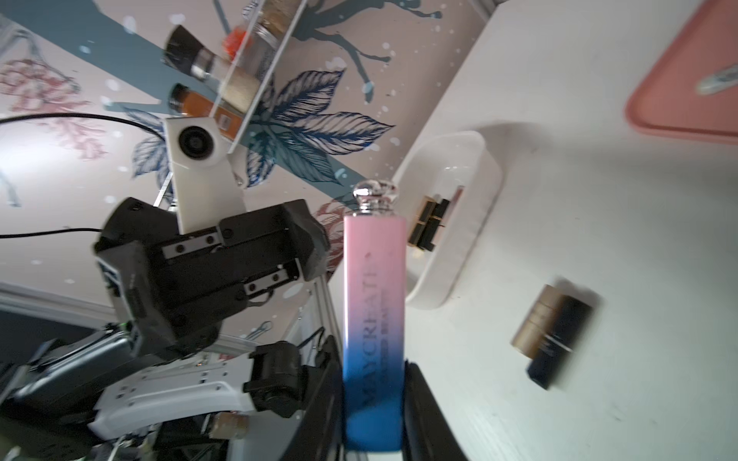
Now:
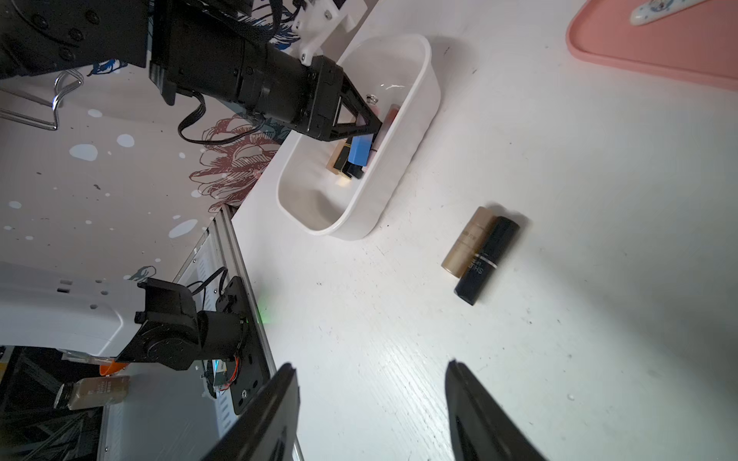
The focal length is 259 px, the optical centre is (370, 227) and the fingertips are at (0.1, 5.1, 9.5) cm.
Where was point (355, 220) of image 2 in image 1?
[427, 292]
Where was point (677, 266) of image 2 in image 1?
out of view
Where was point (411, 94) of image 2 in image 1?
[471, 181]
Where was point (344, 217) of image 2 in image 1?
[416, 290]
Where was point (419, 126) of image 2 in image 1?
[482, 204]
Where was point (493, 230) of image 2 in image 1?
[562, 310]
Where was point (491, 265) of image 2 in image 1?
[564, 348]
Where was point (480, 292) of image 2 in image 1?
[554, 376]
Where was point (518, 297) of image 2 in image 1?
[600, 388]
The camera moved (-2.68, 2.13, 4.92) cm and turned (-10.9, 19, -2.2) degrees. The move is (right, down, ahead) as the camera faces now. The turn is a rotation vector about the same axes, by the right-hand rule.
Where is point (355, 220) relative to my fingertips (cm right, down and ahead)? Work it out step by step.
In image 1: (427, 292)
Lens distortion: small, but non-square pixels can throw off triangulation
Estimated depth ≈ 28.5 cm
Right of the camera = (x - centre x) · depth / focal length = (355 - 370) · 28.5 / 259 = -1.7 cm
Down from the camera = (y - centre y) · depth / focal length = (220 - 227) · 28.5 / 259 = -0.8 cm
Offset = (right, down, depth) - fingertips = (-1.7, -0.8, 28.5) - (0.1, 5.1, 9.5) = (-1.8, -5.9, 19.0) cm
Would closing now pinch that exact spot? no
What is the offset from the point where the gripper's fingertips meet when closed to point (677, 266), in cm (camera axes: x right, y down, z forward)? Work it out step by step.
In image 1: out of view, so can't triangulate
Estimated depth ≈ 16.9 cm
Right of the camera ≈ 20.1 cm
Down from the camera ≈ 2.3 cm
Offset = (right, down, depth) - fingertips = (20.1, 2.3, 16.9) - (0.1, 5.1, 9.5) = (20.0, -2.8, 7.4) cm
Would closing now pinch that exact spot? no
